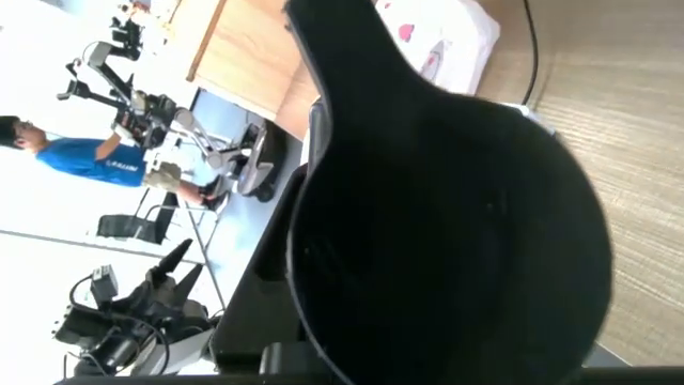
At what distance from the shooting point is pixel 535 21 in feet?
1.57

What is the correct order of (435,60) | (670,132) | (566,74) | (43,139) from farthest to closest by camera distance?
(43,139) > (435,60) > (566,74) > (670,132)

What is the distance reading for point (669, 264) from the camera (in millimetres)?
300

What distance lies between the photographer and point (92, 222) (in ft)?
9.44

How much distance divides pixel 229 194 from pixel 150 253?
84.2 cm

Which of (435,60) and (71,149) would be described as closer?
(435,60)

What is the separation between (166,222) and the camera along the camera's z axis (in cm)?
311.0

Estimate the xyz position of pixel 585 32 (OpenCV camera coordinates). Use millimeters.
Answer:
(301, -196, 425)

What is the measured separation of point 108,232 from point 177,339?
9.481ft

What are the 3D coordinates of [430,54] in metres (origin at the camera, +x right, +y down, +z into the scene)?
(0.150, -0.230, 0.581)

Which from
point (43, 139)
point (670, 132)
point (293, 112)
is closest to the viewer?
point (670, 132)

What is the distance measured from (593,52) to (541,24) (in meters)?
0.09

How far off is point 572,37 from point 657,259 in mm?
283

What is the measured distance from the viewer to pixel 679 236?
0.30m

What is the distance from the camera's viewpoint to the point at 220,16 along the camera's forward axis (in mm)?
889

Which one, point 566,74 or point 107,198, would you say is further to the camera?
point 107,198

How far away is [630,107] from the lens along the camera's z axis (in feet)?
1.19

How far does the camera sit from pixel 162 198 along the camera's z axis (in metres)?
3.15

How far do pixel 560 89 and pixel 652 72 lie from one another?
0.08 m

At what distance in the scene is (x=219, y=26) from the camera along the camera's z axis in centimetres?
90.0

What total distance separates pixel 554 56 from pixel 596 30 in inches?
1.92

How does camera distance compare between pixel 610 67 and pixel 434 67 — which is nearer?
pixel 610 67

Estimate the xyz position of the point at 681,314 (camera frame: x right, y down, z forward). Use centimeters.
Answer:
(28.1, 10.1, 28.6)
